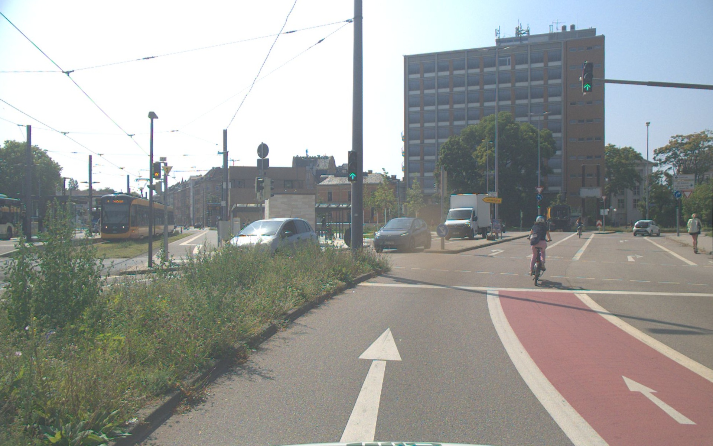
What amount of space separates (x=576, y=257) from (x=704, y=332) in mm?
16388

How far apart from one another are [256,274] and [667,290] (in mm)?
9640

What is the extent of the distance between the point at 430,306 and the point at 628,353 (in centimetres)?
410

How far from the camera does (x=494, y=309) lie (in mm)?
10331

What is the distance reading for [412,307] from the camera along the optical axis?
10181 mm

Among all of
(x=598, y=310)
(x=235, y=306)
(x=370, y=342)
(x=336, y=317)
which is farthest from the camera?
(x=598, y=310)

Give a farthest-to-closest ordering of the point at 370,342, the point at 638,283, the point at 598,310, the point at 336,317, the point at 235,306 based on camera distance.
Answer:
1. the point at 638,283
2. the point at 598,310
3. the point at 336,317
4. the point at 370,342
5. the point at 235,306

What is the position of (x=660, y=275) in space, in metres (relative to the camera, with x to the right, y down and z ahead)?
(8.61, 1.54, 17.33)

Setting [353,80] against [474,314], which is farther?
[353,80]

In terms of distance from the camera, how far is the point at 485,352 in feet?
22.8

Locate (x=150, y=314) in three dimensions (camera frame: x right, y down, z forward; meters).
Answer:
(-2.37, 1.02, 6.72)

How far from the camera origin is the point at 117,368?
422cm

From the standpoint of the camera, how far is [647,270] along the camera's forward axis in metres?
18.7

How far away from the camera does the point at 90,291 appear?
649cm

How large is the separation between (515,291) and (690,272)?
889cm

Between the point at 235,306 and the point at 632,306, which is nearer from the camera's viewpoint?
the point at 235,306

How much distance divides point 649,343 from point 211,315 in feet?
18.1

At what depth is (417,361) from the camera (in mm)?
6474

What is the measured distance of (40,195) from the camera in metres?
38.6

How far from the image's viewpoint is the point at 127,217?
43.9 metres

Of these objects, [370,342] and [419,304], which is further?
[419,304]

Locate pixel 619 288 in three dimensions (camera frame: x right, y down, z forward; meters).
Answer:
(5.96, 1.52, 13.88)

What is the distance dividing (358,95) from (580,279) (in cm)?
762
